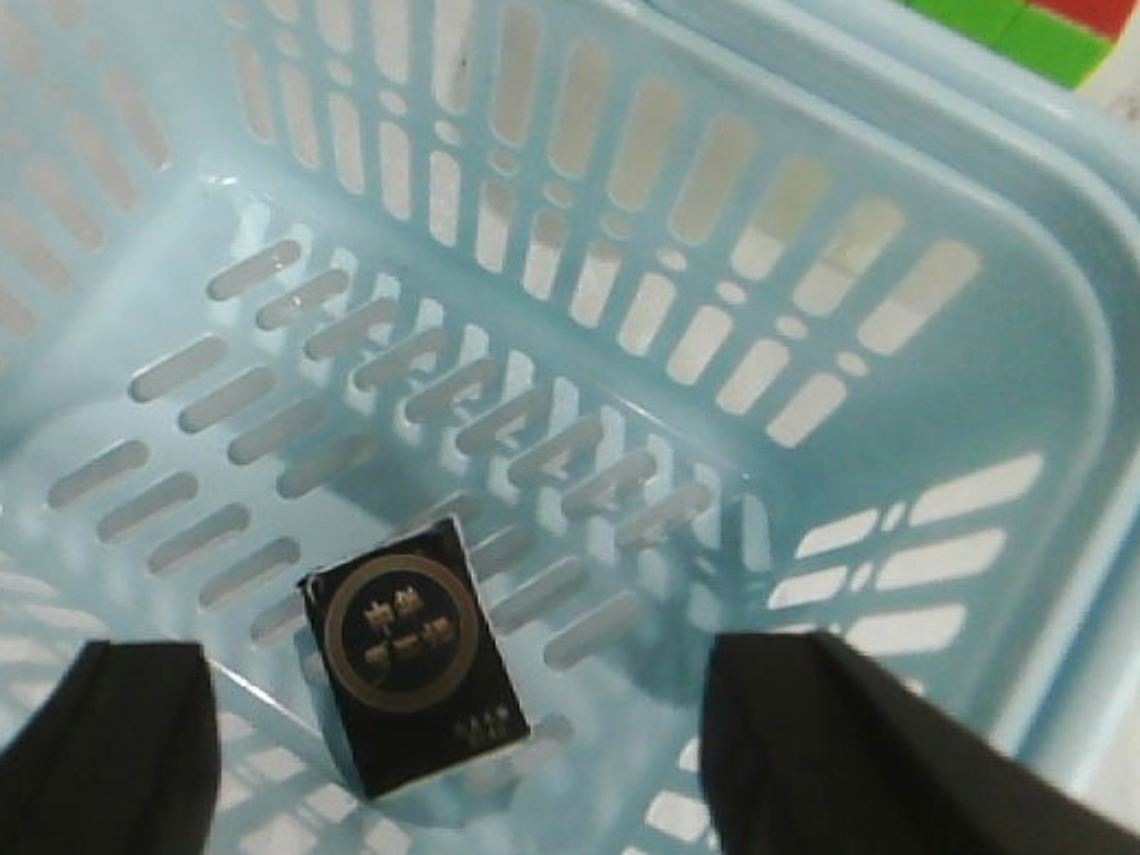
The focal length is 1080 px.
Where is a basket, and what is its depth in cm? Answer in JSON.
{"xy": [187, 264], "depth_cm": 39.9}
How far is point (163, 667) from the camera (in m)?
0.104
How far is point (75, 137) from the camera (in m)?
0.337
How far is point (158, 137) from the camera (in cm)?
37.1
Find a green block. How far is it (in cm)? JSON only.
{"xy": [1064, 51], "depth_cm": 33.5}
